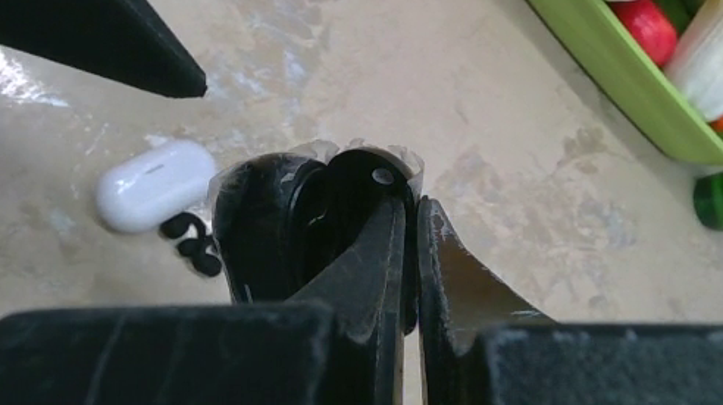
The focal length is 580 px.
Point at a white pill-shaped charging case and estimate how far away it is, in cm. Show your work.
Pixel: (138, 194)
Edges: (140, 154), (171, 216)
Apparent span = √((171 − 140)² + (216 − 154)²) = 69 px
Physical span ≈ 3.9 cm
Distance from the camera = focal length × physical span ÷ apparent span = 580 × 3.9 ÷ 69 = 32.8 cm
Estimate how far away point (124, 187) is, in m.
0.313
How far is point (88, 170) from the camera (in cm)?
32.6
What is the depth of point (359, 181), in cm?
13.9
